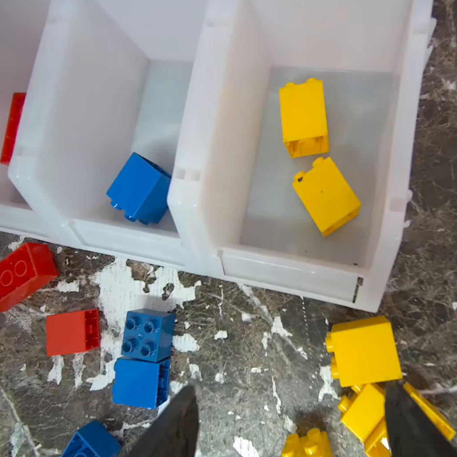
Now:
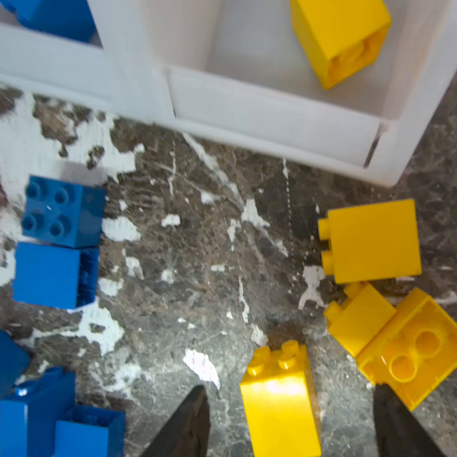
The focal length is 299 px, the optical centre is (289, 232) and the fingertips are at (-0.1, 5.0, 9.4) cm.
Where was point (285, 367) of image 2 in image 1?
[310, 452]
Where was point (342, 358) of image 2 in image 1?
[356, 442]
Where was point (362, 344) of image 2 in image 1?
[367, 433]
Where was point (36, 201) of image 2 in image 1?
[132, 331]
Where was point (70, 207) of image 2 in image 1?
[154, 334]
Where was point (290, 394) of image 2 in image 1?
out of view
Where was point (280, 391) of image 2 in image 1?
out of view
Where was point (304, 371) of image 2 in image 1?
[324, 456]
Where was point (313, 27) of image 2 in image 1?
[310, 212]
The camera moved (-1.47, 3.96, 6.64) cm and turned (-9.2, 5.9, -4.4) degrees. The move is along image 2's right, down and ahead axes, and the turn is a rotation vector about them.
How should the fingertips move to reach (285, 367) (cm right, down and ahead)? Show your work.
In image 1: (310, 452)
Lens distortion: small
Without the rotation = (310, 452) rotated by (9.2, -5.9, 4.4) degrees = (265, 385)
Shift in x = 265 - 285 = -20 px
Pixels from centre = 265 - 289 = -24 px
Depth = (focal length × move right - pixels from centre × move ahead) / shift = (299 × (-1.47) - (-24) × 6.64) / (-20) = (-439.53 - (-159.36)) / (-20) = -280.17 / (-20) = 14.0 cm
Right of the camera ≈ -0.2 cm
Down from the camera ≈ 6.0 cm
From the fingertips = (right, down, depth) - fingertips = (-0.2, 6.0, 14.0) - (-0.1, 5.0, 9.4) = (-0.1, 1.0, 4.6) cm
Between the fingers? no
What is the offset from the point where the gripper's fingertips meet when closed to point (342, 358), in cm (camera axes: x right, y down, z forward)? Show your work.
In image 1: (356, 442)
Lens distortion: small
Without the rotation = (356, 442) rotated by (9.2, -5.9, 4.4) degrees = (307, 378)
Shift in x = 307 - 342 = -35 px
Pixels from centre = 307 - 289 = 18 px
Depth = (focal length × move right - pixels from centre × move ahead) / shift = (299 × (-1.47) - 18 × 6.64) / (-35) = (-439.53 - 119.52) / (-35) = -559.05 / (-35) = 16.0 cm
Right of the camera ≈ 2.8 cm
Down from the camera ≈ 6.3 cm
From the fingertips = (right, down, depth) - fingertips = (2.8, 6.3, 16.0) - (-0.1, 5.0, 9.4) = (2.9, 1.3, 6.6) cm
Between the fingers? no
